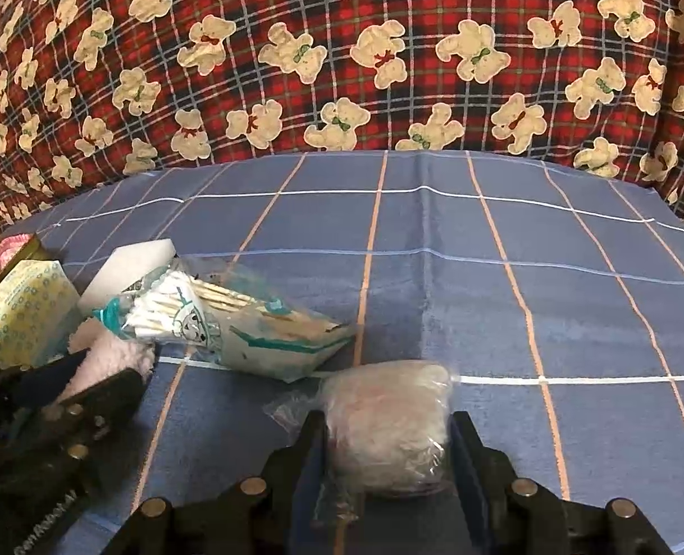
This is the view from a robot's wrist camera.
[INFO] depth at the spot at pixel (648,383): 12.2cm.
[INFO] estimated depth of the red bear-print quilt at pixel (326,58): 31.6cm.
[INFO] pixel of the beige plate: Beige plate not found.
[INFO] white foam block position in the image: (130,271)
